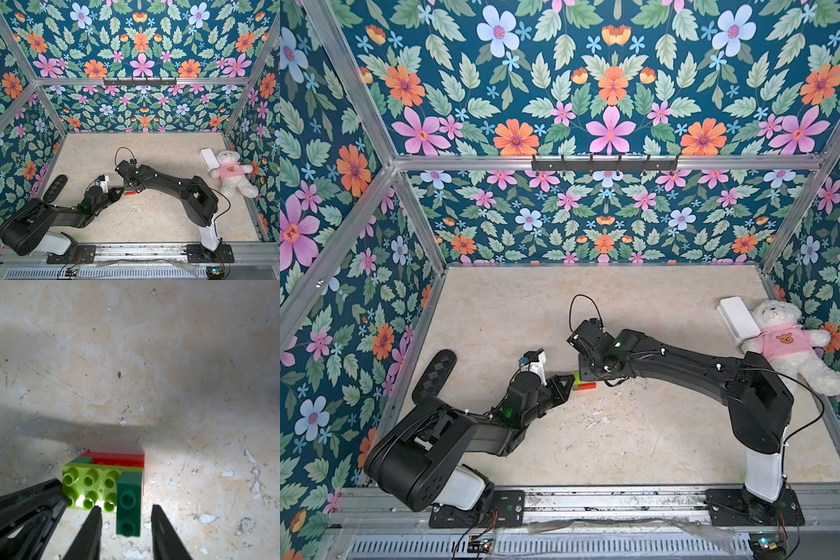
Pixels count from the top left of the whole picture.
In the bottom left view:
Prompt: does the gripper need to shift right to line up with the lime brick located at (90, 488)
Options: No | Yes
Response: No

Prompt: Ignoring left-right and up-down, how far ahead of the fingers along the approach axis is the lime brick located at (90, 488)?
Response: 25 mm

